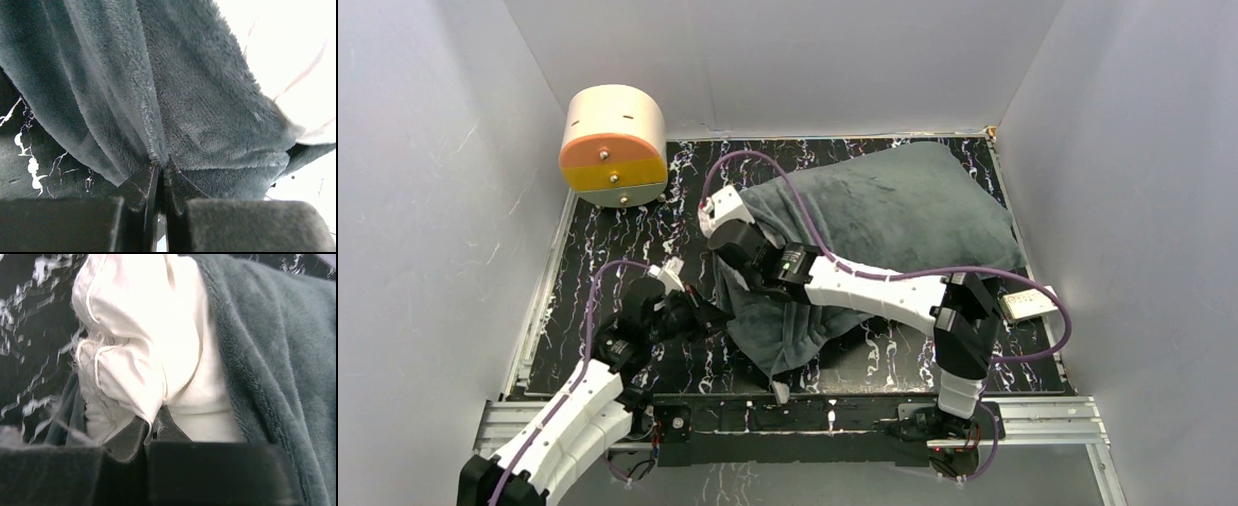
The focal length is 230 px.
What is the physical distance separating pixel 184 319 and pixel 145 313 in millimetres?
27

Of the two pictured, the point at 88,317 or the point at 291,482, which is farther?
the point at 88,317

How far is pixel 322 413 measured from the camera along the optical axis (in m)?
0.16

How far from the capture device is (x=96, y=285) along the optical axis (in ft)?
0.45

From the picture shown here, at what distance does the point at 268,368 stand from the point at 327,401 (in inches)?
2.25

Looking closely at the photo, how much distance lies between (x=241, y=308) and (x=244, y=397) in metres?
0.06

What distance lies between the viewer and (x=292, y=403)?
0.453ft

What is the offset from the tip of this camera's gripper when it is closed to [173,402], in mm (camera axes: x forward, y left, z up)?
(1, -12, 5)

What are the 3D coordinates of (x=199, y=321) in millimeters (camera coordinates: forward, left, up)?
(152, -21, 39)

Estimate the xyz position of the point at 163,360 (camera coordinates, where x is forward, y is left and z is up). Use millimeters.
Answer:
(136, 3, 11)

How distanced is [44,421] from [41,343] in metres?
0.10

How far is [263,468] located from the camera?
0.03 m

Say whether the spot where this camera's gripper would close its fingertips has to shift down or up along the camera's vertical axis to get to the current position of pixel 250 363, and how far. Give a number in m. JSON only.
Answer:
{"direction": "up", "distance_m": 0.029}

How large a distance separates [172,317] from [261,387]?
0.07 metres

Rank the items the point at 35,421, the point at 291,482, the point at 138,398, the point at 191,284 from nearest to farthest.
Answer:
1. the point at 291,482
2. the point at 138,398
3. the point at 191,284
4. the point at 35,421

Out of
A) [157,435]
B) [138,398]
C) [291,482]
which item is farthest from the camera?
[138,398]

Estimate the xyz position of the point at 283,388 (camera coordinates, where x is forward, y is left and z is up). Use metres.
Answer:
(0.140, -0.071, -0.006)

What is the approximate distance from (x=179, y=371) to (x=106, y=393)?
0.04 meters

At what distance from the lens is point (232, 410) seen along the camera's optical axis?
139 mm

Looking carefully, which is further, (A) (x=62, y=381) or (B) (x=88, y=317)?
(A) (x=62, y=381)

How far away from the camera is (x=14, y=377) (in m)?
0.29

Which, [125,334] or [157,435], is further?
[125,334]

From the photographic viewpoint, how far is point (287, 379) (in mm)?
142

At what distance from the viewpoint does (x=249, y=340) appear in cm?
14.1

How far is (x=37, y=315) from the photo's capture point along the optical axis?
306mm

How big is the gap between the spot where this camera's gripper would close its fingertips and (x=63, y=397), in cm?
19.7

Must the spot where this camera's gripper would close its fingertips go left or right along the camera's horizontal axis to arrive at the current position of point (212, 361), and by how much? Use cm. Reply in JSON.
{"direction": "right", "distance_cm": 3.8}
